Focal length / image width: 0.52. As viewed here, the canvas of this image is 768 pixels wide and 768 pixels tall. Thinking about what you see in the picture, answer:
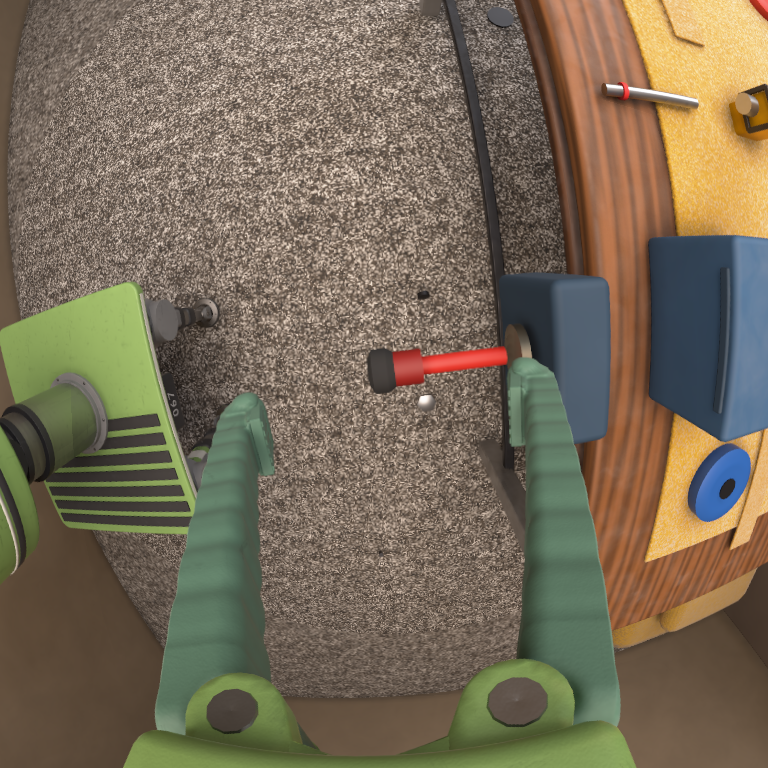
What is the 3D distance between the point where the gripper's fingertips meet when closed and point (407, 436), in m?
1.07

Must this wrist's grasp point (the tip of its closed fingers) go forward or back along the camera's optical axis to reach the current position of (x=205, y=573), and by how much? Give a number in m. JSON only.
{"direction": "back", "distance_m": 0.147}

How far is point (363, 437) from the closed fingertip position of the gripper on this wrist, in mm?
1075

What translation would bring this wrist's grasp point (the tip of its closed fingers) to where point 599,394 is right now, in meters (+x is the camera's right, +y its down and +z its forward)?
(0.162, -0.006, 0.040)

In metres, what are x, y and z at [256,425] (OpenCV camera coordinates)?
(-0.064, 0.021, 0.194)

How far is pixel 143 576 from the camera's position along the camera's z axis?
60.16 inches

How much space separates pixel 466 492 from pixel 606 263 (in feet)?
3.60

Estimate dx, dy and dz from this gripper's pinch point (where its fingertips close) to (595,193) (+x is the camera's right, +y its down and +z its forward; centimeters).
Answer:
(23.3, -22.5, 13.1)

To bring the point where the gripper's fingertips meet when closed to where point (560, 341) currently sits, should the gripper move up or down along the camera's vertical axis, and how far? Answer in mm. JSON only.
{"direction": "up", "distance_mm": 44}

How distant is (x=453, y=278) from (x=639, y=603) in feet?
3.18

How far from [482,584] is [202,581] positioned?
1669 millimetres

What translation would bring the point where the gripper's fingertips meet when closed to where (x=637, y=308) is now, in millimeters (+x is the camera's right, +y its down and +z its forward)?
(298, -103, 166)

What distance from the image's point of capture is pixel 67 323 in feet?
2.21

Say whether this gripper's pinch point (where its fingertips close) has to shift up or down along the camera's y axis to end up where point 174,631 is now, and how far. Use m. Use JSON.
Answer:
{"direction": "down", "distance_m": 0.040}

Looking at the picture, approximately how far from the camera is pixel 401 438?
4.245ft

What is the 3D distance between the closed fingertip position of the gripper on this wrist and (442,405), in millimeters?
1045

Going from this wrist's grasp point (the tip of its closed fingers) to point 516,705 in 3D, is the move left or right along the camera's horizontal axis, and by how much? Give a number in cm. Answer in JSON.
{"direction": "right", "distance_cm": 1.8}

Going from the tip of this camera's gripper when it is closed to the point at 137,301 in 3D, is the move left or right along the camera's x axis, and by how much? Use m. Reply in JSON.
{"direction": "left", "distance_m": 0.482}

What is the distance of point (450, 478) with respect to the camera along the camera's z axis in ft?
4.38

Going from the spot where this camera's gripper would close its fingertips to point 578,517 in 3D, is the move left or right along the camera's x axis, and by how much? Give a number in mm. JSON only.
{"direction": "right", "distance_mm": 48}
